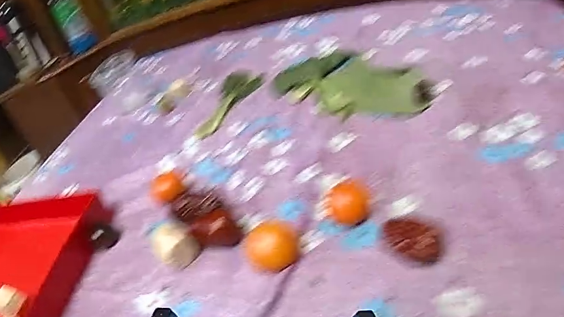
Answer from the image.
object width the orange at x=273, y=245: 37 mm
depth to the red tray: 394 mm
